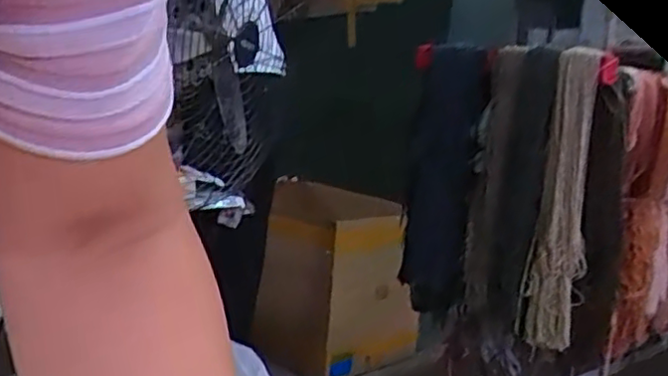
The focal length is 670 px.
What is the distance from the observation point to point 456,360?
1411 mm

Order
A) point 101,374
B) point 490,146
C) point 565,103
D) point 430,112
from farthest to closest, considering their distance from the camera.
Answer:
point 430,112, point 490,146, point 565,103, point 101,374

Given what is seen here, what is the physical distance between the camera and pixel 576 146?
1135 millimetres

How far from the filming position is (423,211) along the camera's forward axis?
1.444 metres

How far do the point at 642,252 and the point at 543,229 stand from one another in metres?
0.217

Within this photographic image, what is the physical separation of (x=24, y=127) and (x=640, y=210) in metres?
1.270

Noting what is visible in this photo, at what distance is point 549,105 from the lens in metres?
1.191

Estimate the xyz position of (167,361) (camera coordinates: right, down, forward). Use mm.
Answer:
(-74, 77, 300)

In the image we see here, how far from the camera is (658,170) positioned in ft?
4.349

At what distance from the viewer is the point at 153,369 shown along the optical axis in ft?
0.978

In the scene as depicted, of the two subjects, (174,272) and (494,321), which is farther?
(494,321)

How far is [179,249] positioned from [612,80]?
3.445 ft

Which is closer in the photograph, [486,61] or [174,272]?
[174,272]

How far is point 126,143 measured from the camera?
28.4 centimetres

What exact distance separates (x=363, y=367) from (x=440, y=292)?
2.293 feet

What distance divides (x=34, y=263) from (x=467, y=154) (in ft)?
3.706

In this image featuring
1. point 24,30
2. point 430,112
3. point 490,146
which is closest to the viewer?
point 24,30

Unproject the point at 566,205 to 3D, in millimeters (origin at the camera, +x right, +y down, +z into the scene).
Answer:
(393, 29, 1138)

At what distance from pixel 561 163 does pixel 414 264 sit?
43.7 centimetres

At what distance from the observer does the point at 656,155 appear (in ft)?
4.341

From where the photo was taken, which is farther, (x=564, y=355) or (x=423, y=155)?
(x=423, y=155)

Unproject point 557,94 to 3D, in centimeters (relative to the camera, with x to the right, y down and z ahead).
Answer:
(39.4, -16.6, 118.6)

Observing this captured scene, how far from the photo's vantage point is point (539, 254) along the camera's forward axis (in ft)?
3.881
